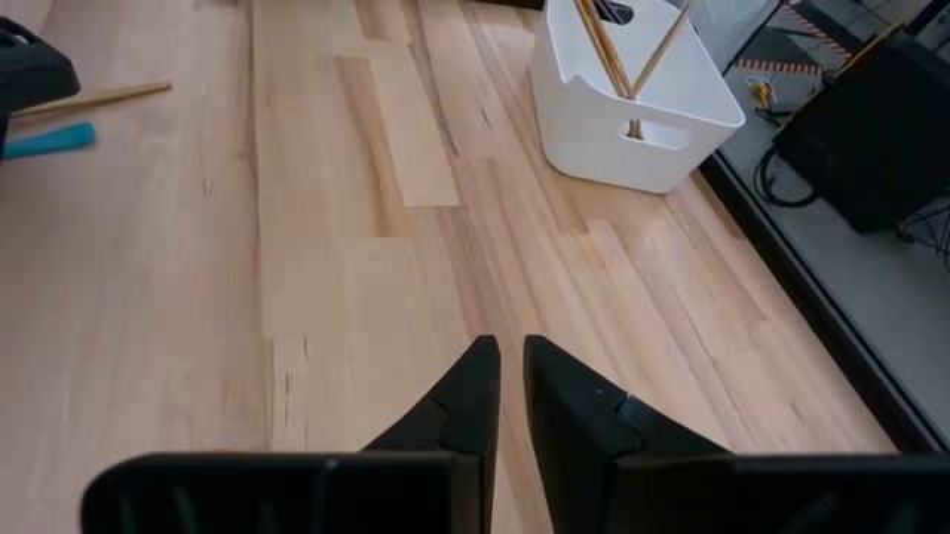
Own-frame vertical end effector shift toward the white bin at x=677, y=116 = up
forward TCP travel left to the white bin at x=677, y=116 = 10.4in
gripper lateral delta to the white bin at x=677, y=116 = right: 5.4in
